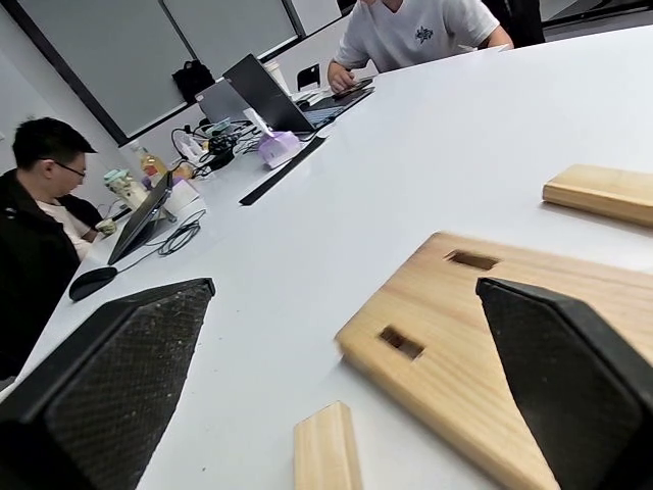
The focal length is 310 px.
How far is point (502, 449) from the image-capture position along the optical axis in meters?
0.14

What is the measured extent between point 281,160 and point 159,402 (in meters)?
0.79

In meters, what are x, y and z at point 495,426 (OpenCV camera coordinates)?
(0.073, 0.074, 0.142)

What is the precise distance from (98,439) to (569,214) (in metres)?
0.33

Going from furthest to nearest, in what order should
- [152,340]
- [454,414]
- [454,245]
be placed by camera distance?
[454,245]
[454,414]
[152,340]

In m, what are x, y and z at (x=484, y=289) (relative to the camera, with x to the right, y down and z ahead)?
(0.046, 0.007, 0.095)

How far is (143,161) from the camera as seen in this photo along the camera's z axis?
3.188ft

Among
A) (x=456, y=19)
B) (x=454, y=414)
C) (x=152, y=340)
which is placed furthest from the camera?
(x=456, y=19)

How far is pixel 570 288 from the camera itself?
0.18 meters

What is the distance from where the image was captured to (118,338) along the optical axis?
59mm

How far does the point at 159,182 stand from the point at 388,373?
97.7cm

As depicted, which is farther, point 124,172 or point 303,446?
point 124,172

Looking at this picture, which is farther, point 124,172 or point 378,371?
point 124,172

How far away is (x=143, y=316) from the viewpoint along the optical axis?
0.07 meters

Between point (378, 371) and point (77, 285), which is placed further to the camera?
point (77, 285)

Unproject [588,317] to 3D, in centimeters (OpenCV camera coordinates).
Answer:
(5.1, 1.1, 6.2)

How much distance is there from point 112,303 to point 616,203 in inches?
11.92

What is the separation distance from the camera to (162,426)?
72 mm

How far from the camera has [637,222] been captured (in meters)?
0.22

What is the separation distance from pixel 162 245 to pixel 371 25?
3.215 feet

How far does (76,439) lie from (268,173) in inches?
31.39

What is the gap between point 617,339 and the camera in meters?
0.06

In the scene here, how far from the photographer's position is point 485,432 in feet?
0.47
